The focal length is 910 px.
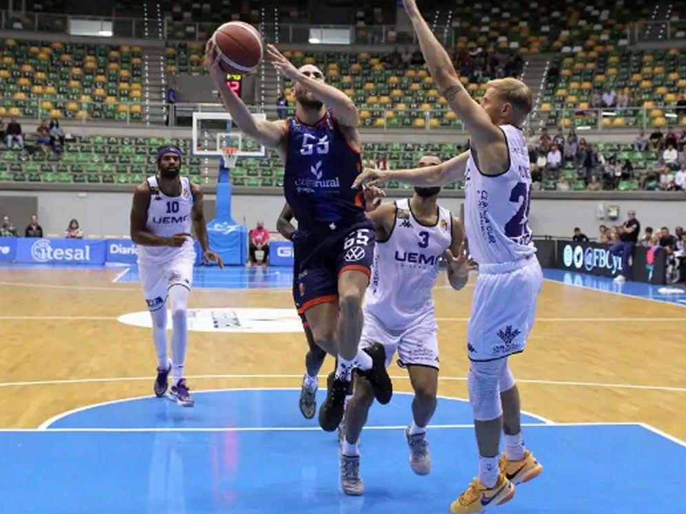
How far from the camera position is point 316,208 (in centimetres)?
579

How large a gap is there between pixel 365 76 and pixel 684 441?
32.1 metres

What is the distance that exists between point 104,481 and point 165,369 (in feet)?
8.93

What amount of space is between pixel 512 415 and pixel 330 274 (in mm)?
1447

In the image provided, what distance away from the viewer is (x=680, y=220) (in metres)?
28.2

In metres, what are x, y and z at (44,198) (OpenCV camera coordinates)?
(-10.08, -1.97, 30.93)

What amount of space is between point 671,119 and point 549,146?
161 inches

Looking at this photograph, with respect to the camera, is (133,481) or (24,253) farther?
(24,253)

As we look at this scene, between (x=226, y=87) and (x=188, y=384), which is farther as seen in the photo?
(x=188, y=384)

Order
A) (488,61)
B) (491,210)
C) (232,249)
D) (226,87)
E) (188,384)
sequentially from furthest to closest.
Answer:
(488,61) → (232,249) → (188,384) → (226,87) → (491,210)

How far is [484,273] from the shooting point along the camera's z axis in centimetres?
483

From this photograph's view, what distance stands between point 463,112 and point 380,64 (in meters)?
34.5

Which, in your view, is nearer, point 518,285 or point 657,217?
point 518,285

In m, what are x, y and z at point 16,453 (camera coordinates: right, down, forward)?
(-2.14, 1.29, 6.03)

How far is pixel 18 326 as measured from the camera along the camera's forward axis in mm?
13379

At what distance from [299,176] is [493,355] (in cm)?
180

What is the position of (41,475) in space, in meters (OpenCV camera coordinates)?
(-1.81, 1.31, 5.52)

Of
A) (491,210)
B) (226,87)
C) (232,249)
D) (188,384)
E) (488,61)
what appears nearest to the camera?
(491,210)

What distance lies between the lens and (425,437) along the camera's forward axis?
220 inches

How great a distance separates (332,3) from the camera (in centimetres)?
4395

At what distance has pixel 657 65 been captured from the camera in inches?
1376

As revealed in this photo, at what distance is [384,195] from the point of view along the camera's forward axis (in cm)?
551

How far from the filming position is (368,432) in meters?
6.88
